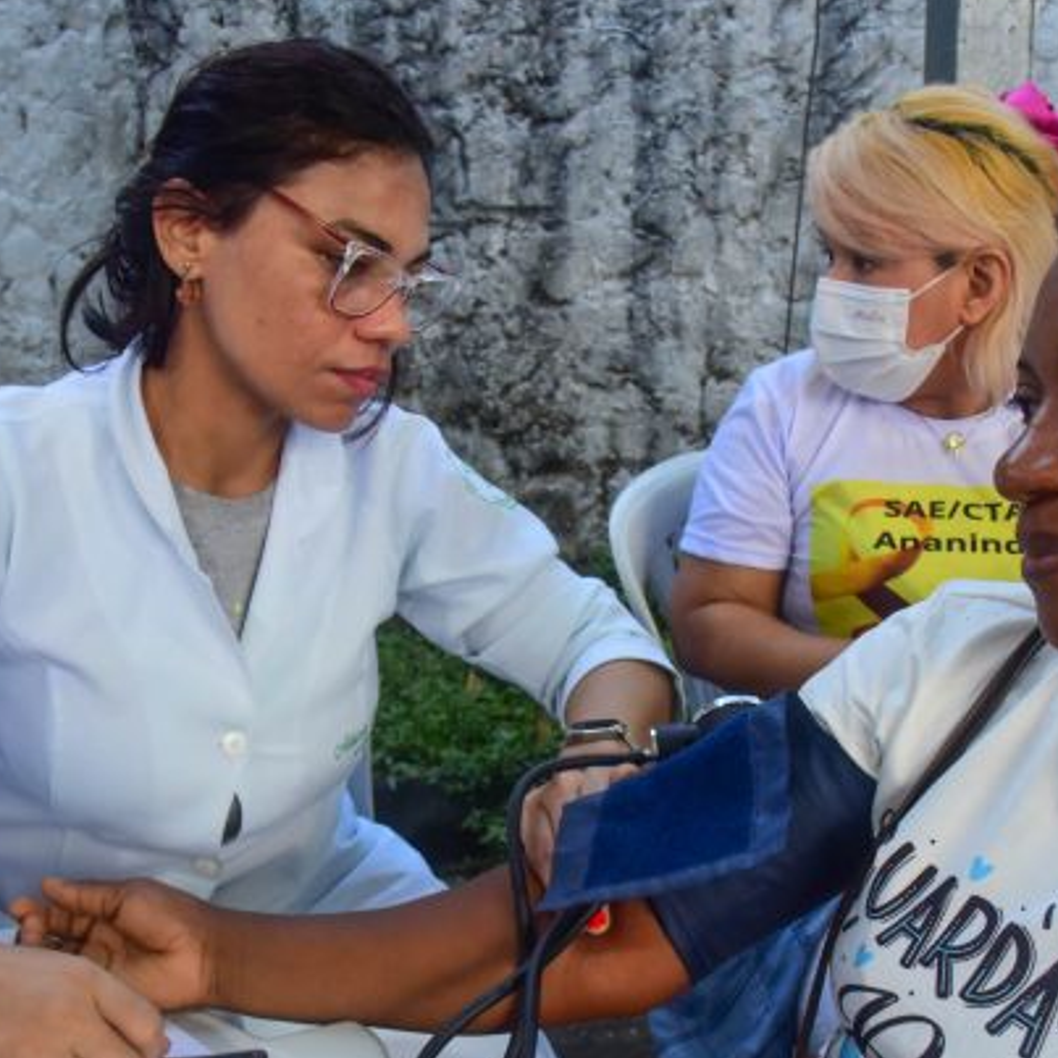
the blood pressure cuff at column 723, row 833 distance from lens (centimetres): 107
3D dist the blonde woman wearing mask at column 865, row 471 to the blood pressure cuff at column 723, row 833 (centimetres): 71
depth at the blonde woman wearing mask at column 865, row 471 (centimetres): 171
